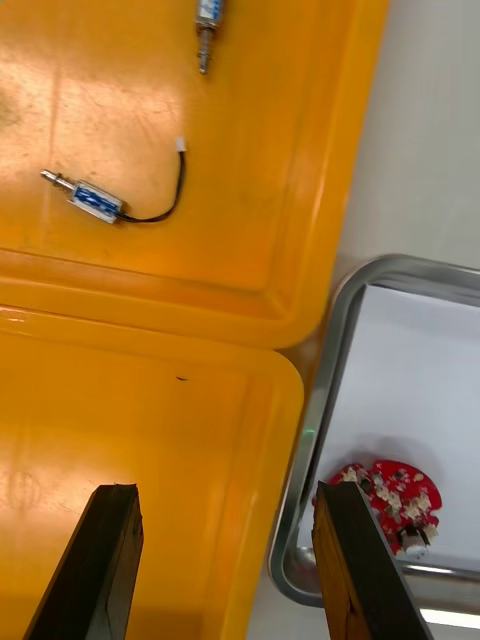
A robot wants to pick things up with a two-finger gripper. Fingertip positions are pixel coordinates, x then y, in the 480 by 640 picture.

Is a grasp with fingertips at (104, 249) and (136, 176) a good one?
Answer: No

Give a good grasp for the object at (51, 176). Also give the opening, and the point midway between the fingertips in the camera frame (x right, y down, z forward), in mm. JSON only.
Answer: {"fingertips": [[72, 222], [97, 168]], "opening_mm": 37, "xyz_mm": [-91, -72, 245]}

